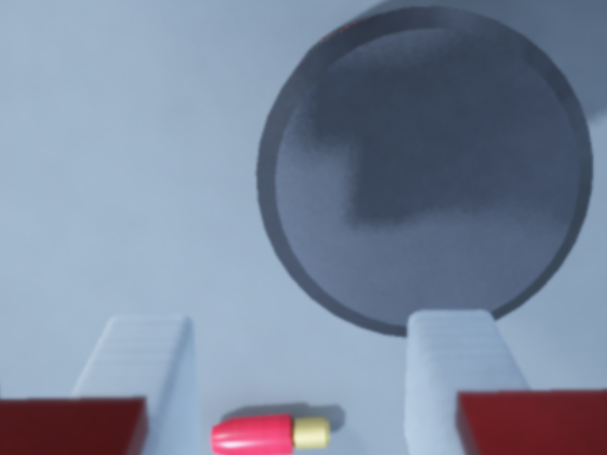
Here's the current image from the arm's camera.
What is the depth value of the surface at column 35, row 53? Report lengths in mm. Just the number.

264

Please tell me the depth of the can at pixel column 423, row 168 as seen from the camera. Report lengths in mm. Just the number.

148

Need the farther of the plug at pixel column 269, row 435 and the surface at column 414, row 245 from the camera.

plug at pixel column 269, row 435

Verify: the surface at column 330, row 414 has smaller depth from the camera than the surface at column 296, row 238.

no

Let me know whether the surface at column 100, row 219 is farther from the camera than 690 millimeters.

no

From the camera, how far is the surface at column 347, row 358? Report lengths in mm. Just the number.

289

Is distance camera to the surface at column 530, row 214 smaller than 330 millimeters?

yes

